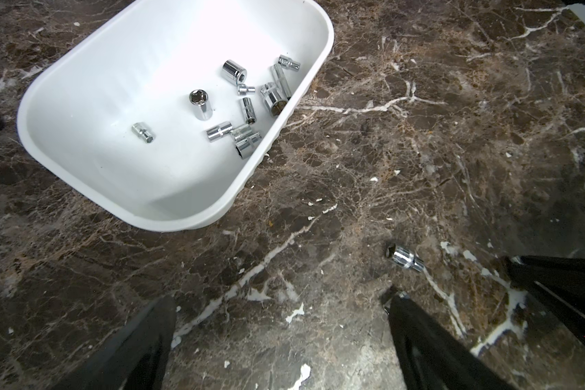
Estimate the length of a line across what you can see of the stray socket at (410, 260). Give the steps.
Physical size ≈ 3.9 cm
Opposite edges: (387, 248), (424, 268)
Size in the image = √((424 − 387)² + (268 − 248)²) = 42 px
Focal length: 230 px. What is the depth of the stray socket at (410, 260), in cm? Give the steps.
Distance from the camera = focal length × physical size ÷ size in the image = 230 × 3.9 ÷ 42 = 21.4 cm
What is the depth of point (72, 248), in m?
0.189
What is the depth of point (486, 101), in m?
0.302
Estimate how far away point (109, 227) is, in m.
0.198
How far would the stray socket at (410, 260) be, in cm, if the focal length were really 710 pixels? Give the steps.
Distance from the camera = focal length × physical size ÷ size in the image = 710 × 3.9 ÷ 42 = 65.9 cm
